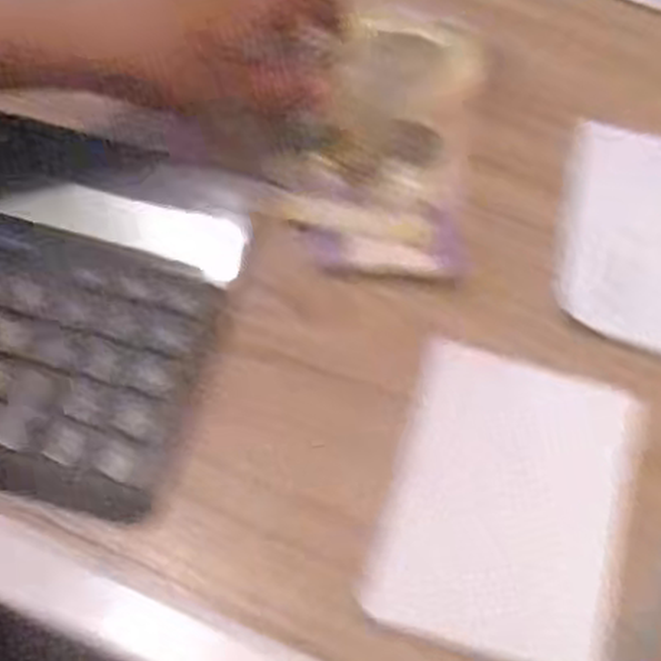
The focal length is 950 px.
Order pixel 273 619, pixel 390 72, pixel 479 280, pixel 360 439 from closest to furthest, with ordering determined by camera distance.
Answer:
1. pixel 273 619
2. pixel 360 439
3. pixel 479 280
4. pixel 390 72

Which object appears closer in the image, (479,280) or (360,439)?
(360,439)

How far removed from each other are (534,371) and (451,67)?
0.164 metres

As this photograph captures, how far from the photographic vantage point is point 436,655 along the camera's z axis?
0.344 meters

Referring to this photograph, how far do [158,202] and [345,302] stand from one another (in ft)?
0.304

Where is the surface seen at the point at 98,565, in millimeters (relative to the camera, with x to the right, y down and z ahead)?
(-88, 89, 350)

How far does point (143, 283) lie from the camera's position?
15.50 inches

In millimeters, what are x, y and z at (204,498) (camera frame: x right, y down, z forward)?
(-49, 66, 366)

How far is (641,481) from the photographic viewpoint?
0.381 metres

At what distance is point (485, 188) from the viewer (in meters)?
0.452

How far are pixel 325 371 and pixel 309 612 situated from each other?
4.05 inches

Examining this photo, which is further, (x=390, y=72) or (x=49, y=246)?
(x=390, y=72)

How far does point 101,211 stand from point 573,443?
0.221 metres

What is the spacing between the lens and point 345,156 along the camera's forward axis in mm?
452

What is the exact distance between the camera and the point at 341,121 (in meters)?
0.460

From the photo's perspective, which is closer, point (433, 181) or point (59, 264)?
point (59, 264)

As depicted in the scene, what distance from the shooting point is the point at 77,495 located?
358 millimetres

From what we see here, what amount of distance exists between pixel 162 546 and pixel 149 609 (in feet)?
0.079

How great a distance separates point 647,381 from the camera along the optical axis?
410mm

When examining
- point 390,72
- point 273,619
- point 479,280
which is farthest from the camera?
point 390,72

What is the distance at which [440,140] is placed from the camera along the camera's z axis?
1.517 feet

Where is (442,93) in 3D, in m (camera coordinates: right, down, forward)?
(0.053, -0.114, 0.471)

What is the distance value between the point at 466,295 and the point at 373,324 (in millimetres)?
44
